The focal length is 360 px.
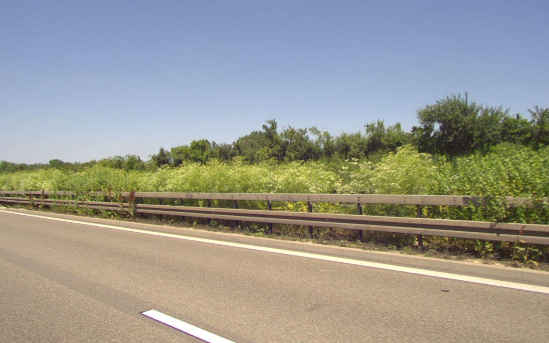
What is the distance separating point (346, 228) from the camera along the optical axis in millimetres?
7707

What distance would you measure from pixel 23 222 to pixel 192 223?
9.53 m

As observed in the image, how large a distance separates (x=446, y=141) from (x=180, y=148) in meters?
38.8

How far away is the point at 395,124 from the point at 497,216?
30.6 metres

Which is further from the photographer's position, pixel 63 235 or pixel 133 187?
pixel 133 187

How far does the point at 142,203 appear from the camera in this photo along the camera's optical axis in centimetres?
1407

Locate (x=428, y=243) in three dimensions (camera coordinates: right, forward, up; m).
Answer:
(3.32, 7.79, -1.52)

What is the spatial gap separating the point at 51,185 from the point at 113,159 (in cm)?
5360

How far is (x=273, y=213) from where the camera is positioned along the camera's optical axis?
29.6 feet

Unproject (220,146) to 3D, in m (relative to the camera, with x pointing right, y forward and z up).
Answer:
(-7.54, 49.76, 3.33)

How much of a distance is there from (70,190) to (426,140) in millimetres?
27840

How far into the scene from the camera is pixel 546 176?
5.73 metres

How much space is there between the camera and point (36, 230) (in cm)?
1267

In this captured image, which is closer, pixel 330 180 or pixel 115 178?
pixel 330 180

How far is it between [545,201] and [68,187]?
1912 centimetres

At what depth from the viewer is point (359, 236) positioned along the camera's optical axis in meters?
8.56

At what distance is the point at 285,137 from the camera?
4340cm

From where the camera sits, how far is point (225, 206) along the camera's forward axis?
1086 centimetres

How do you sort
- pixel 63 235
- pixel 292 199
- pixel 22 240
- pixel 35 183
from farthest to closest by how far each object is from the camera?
pixel 35 183 > pixel 63 235 > pixel 22 240 > pixel 292 199

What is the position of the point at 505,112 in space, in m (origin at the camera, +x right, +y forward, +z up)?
(18.39, 28.88, 4.52)

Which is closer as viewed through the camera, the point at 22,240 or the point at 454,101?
the point at 22,240

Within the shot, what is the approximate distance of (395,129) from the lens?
116ft

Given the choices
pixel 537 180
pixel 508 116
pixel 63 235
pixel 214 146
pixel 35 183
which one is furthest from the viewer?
pixel 214 146
